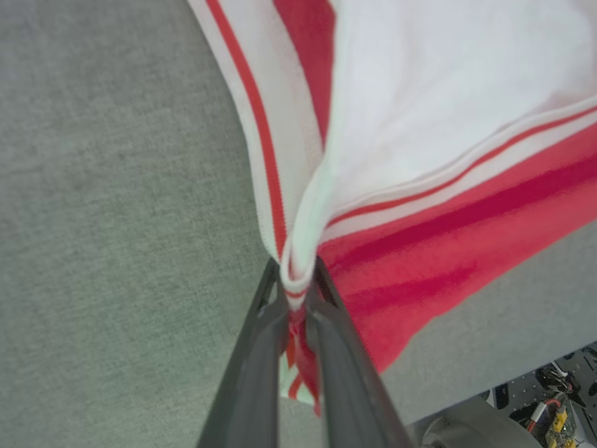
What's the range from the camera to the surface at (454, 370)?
5.7 in

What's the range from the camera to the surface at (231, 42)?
3.5 in

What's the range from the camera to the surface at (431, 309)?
4.8 in

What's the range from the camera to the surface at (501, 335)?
5.7 in

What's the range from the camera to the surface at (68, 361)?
4.2 in

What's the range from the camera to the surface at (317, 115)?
3.7 in

